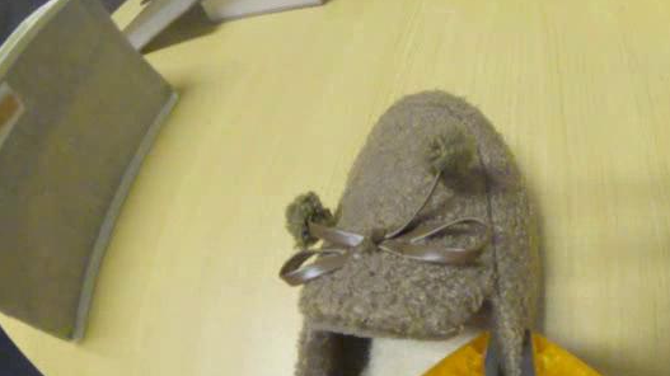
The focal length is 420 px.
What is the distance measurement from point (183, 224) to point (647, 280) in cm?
30.7

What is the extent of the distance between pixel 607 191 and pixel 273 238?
20.0cm

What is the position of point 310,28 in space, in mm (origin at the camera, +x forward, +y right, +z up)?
(379, -35, 171)

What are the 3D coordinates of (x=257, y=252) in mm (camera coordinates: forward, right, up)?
(262, -52, -45)

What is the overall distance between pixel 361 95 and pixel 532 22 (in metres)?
0.151

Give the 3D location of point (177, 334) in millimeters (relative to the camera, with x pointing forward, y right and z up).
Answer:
(258, -120, -108)

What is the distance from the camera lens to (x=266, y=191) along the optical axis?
0.939 ft

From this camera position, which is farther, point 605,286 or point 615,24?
point 615,24

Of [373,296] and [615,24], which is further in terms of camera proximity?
[615,24]

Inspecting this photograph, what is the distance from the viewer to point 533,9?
0.943 ft

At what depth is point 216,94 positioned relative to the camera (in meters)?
0.382

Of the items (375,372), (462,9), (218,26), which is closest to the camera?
(375,372)

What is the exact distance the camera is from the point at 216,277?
10.49 inches

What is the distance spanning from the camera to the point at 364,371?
0.597 ft

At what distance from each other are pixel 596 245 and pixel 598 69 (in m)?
0.150

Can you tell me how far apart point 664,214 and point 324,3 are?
0.380 metres

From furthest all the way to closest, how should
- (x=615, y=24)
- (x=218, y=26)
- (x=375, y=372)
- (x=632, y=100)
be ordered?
(x=218, y=26), (x=615, y=24), (x=632, y=100), (x=375, y=372)

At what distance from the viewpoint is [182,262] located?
0.287 meters

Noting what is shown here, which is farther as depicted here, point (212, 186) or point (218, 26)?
point (218, 26)

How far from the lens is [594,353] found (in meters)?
0.148

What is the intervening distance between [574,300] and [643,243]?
51 mm

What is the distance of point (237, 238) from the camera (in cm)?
27.5

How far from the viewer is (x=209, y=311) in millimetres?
255
